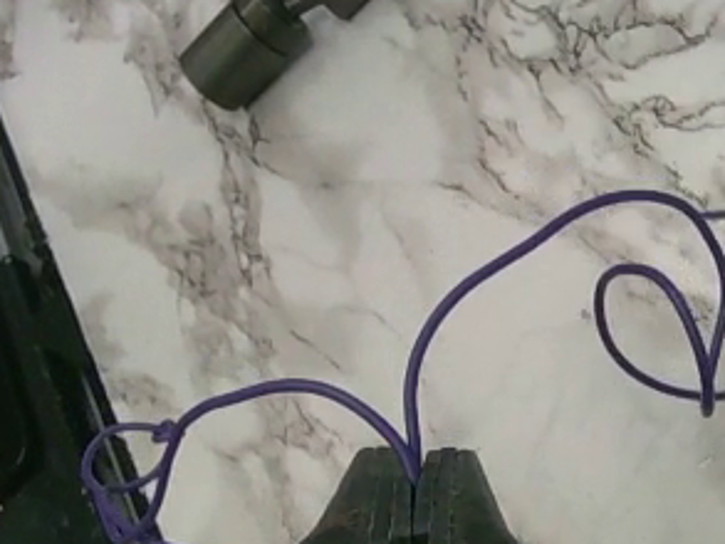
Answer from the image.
closer to viewer pixel (424, 540) vs pixel (1, 253) ... Pixel (424, 540)
closer to viewer pixel (548, 525) vs pixel (268, 520) ... Pixel (548, 525)
closer to viewer pixel (218, 384) vs pixel (117, 102) ... Pixel (218, 384)
pixel (478, 228) distance from lens ... 28.6 cm
pixel (424, 540) / pixel (218, 384) distance ... 23.2 cm
pixel (117, 102)–pixel (1, 253) distance ... 8.2 cm
